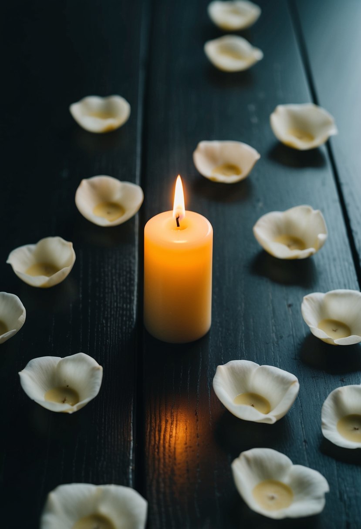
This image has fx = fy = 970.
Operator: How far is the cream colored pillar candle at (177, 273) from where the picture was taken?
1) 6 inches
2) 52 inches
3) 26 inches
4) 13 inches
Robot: 3) 26 inches
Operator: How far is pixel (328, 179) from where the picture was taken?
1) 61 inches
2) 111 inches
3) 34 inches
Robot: 3) 34 inches
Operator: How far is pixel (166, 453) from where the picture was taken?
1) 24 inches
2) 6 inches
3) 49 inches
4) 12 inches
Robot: 1) 24 inches
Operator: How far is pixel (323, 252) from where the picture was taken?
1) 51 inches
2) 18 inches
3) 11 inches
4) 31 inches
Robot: 4) 31 inches
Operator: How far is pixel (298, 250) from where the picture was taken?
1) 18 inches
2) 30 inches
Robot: 2) 30 inches
